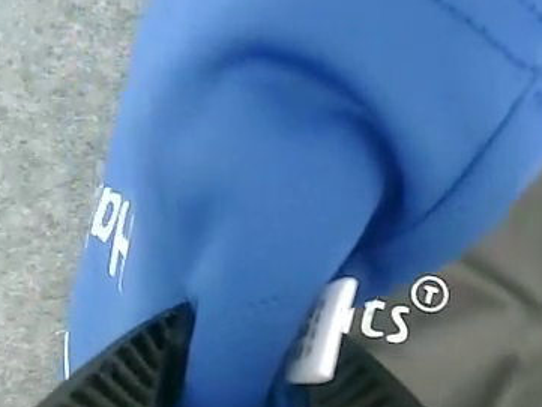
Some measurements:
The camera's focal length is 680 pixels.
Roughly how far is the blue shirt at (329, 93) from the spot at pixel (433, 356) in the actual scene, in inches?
~5.4 inches

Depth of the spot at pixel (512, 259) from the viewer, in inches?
~8.5 inches

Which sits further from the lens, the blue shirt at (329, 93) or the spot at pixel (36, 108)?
The spot at pixel (36, 108)

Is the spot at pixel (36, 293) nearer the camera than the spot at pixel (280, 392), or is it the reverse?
The spot at pixel (280, 392)

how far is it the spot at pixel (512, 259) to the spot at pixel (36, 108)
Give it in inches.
~6.3 inches

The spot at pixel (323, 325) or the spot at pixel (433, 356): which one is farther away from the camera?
The spot at pixel (433, 356)

